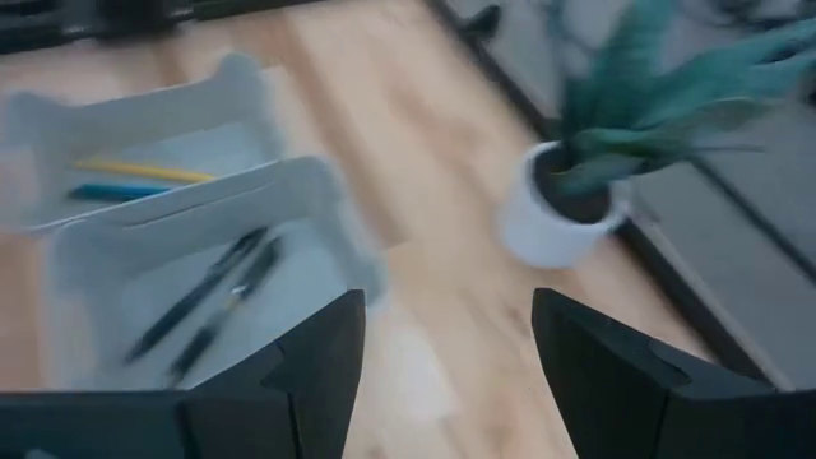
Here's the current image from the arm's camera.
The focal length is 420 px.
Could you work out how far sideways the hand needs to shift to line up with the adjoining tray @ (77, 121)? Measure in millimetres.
Approximately 299 millimetres to the left.
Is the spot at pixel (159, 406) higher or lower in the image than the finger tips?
In the image, the spot at pixel (159, 406) appears lower than the finger tips.
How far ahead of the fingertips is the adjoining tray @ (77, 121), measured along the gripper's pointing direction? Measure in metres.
Something like 0.271 metres.
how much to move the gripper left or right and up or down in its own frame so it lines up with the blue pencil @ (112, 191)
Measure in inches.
It's 10.9 inches to the left and 1.5 inches down.
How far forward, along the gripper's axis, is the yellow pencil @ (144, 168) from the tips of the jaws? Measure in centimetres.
28.5 centimetres ahead.
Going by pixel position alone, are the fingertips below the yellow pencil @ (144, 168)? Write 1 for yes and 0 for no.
1.
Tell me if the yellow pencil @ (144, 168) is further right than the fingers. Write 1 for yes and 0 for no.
0
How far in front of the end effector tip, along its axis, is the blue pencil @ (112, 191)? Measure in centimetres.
26.1 centimetres more.
